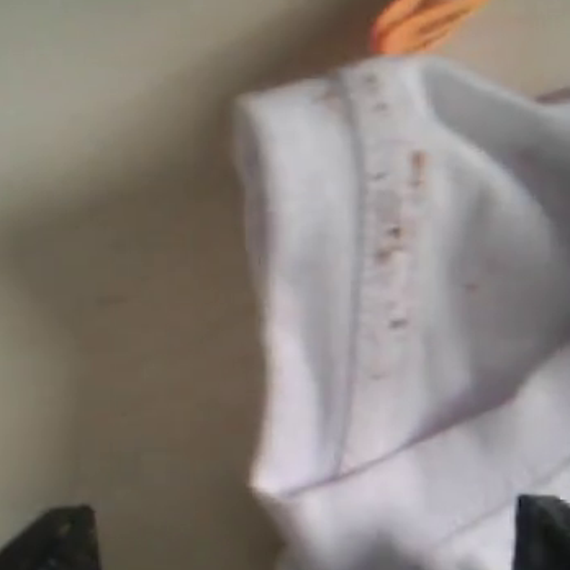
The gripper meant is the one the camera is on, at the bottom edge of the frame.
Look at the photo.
- Could you estimate how far the orange tag is from the fingertips of the gripper, in cm? Just the number.
= 10.7
